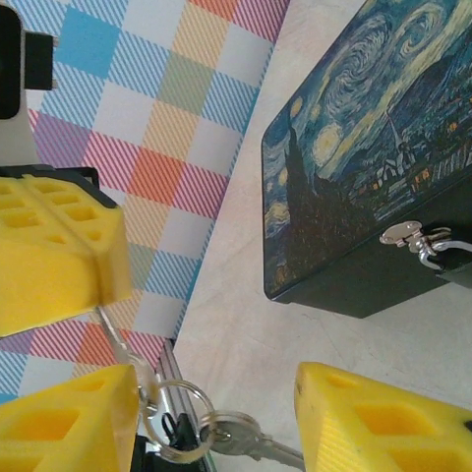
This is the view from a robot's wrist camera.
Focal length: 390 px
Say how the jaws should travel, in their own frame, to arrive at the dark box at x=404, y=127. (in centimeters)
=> 10.1cm right; 3.5cm up; 14.0cm forward
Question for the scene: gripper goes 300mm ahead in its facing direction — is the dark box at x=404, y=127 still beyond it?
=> no
